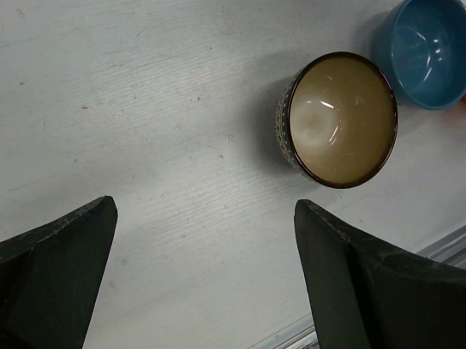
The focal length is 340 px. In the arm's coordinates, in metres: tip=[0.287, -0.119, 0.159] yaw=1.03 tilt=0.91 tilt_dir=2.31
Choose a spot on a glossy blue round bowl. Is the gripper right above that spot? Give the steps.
Glossy blue round bowl: at (426, 45)
Where the gripper would land: (151, 184)
Error right in the image ≈ 0.299 m
Error up in the image ≈ 0.148 m
Image right, in the arm's axes = (cos(yaw), sin(yaw)) = (cos(1.03), sin(1.03)) = (0.515, 0.857)
Image up, in the arm's axes = (-sin(yaw), cos(yaw)) = (-0.857, 0.515)
Move = error right × image right + error up × image up = 0.299 × (0.515, 0.857) + 0.148 × (-0.857, 0.515) = (0.027, 0.332) m
Target = tip + move = (0.287, -0.119) + (0.027, 0.332) = (0.314, 0.213) m
Distance to move = √(0.027² + 0.332²) = 0.333 m
Lined up (within 0.02 m)? 0.333 ≥ 0.02, so no
